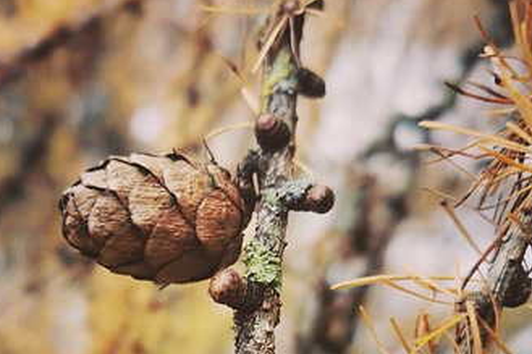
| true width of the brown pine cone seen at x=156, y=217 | 2 cm |
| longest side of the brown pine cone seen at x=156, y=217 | 3 cm |
